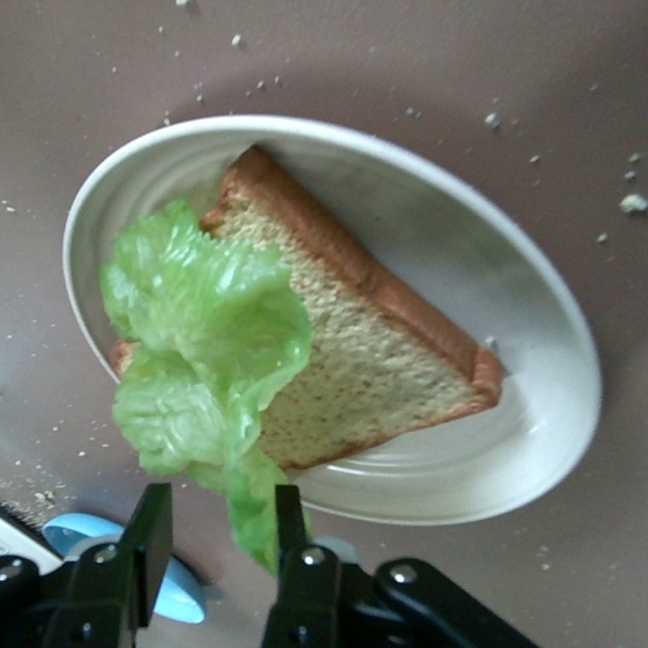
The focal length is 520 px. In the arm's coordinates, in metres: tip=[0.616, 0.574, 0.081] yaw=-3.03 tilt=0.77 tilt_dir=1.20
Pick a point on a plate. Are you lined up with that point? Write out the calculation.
Plate: at (478, 466)
Spot straight below the gripper: (290, 383)
Gap right in the image ~ 0.076 m
Gap up in the image ~ -0.028 m
Image right, in the arm's axes = (cos(yaw), sin(yaw)) = (cos(-3.03), sin(-3.03)) = (-0.994, -0.111)
Image up, in the arm's axes = (-sin(yaw), cos(yaw)) = (0.111, -0.994)
Move = gap right * image right + gap up * image up = 0.076 * (-0.994, -0.111) + (-0.028) * (0.111, -0.994) = (-0.079, 0.019) m
New position = tip + move = (0.616, 0.574) + (-0.079, 0.019) = (0.537, 0.593) m
Distance to move = sqrt((-0.079)**2 + 0.019**2) = 0.081 m
Lined up (within 0.02 m)? 0.081 >= 0.02, so no
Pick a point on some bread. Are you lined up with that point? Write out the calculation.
Bread: at (394, 370)
Spot straight below the gripper: (290, 383)
Gap right in the image ~ 0.036 m
Gap up in the image ~ 0.022 m
Image right, in the arm's axes = (cos(yaw), sin(yaw)) = (cos(-3.03), sin(-3.03)) = (-0.994, -0.111)
Image up, in the arm's axes = (-sin(yaw), cos(yaw)) = (0.111, -0.994)
Move = gap right * image right + gap up * image up = 0.036 * (-0.994, -0.111) + 0.022 * (0.111, -0.994) = (-0.033, -0.026) m
New position = tip + move = (0.616, 0.574) + (-0.033, -0.026) = (0.583, 0.548) m
Distance to move = sqrt((-0.033)**2 + (-0.026)**2) = 0.042 m
Lined up (within 0.02 m)? 0.042 >= 0.02, so no
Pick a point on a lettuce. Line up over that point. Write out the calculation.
Lettuce: at (208, 304)
Spot straight below the gripper: (290, 383)
Gap right in the image ~ -0.014 m
Gap up in the image ~ 0.063 m
Image right, in the arm's axes = (cos(yaw), sin(yaw)) = (cos(-3.03), sin(-3.03)) = (-0.994, -0.111)
Image up, in the arm's axes = (-sin(yaw), cos(yaw)) = (0.111, -0.994)
Move = gap right * image right + gap up * image up = -0.014 * (-0.994, -0.111) + 0.063 * (0.111, -0.994) = (0.021, -0.061) m
New position = tip + move = (0.616, 0.574) + (0.021, -0.061) = (0.637, 0.513) m
Distance to move = sqrt(0.021**2 + (-0.061)**2) = 0.065 m
Lined up before moving (within 0.02 m)? 0.065 >= 0.02, so no
